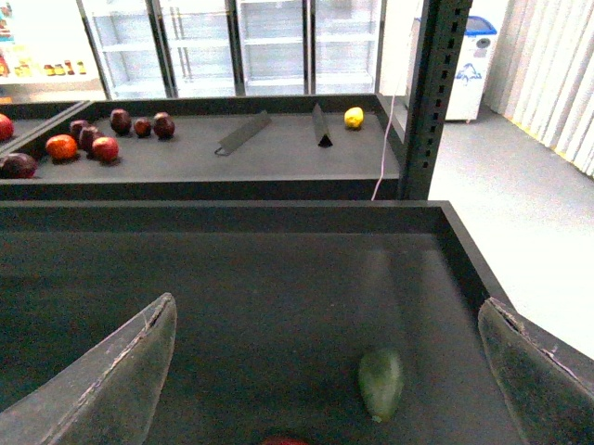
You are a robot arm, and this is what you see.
- So is the dark green avocado at 380,383 left of the fingers, or right of them?
- right
- In the approach direction, what's the distance between the fingertips and the dark green avocado at 380,383? Roughly is fine.
- approximately 23 centimetres
